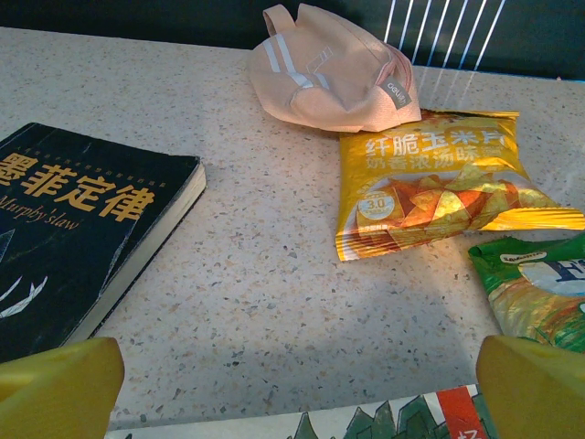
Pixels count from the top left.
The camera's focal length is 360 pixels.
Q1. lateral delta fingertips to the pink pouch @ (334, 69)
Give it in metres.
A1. 0.030 m to the right.

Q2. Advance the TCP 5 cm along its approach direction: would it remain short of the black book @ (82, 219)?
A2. Yes.

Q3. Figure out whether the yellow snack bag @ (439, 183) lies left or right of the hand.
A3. Right.

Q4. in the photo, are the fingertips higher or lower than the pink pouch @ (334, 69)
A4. Lower.

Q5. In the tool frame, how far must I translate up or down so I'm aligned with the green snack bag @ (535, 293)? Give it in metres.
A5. 0.035 m down.

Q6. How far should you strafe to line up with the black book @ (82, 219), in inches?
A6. 4.6 in to the left.

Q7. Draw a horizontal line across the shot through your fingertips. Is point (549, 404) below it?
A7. Yes.

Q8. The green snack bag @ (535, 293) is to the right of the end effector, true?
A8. Yes.

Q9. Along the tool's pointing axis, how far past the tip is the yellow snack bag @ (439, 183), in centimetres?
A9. Approximately 13.5 cm.

